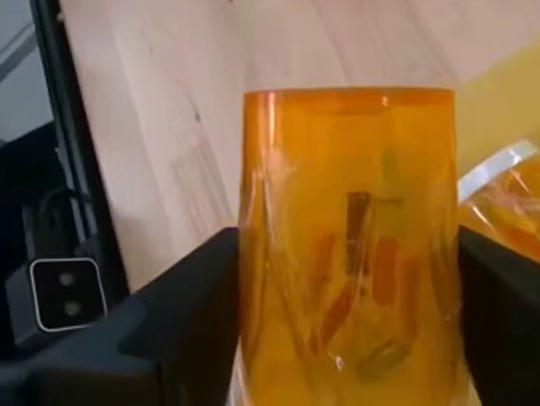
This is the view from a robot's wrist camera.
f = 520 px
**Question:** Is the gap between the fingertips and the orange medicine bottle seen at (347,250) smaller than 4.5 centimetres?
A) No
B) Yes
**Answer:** B

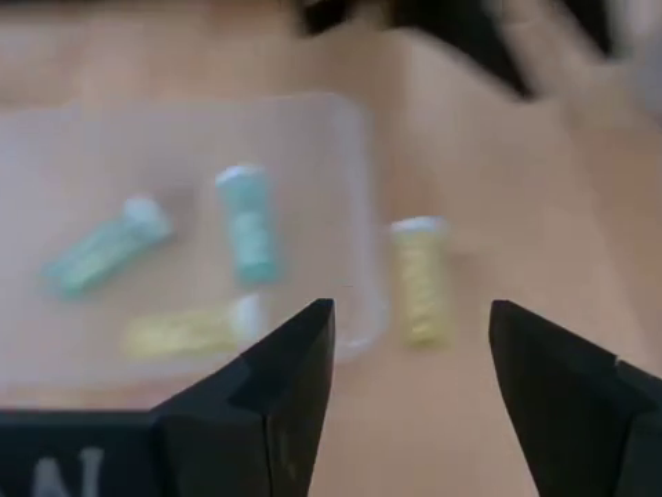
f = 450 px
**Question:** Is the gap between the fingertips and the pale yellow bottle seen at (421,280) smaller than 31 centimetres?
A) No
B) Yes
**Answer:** B

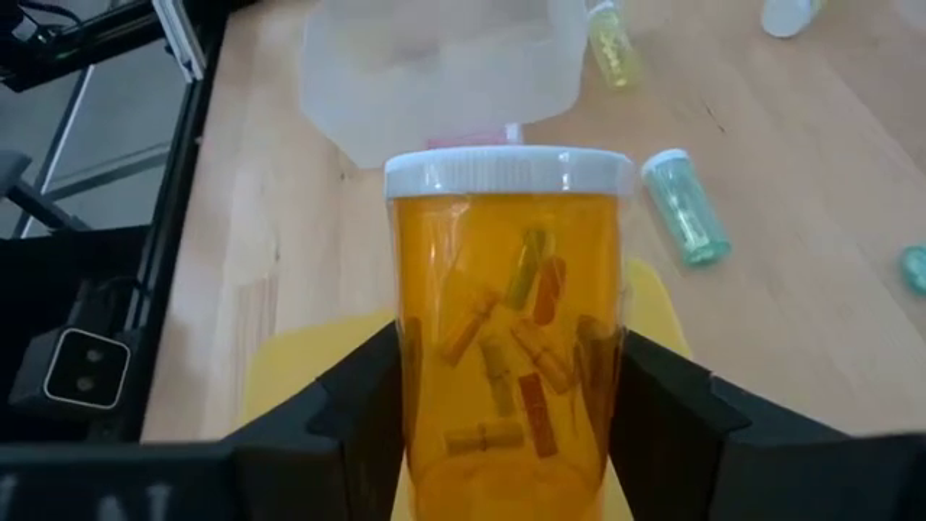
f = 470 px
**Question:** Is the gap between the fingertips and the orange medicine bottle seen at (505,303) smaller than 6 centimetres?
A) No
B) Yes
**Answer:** B

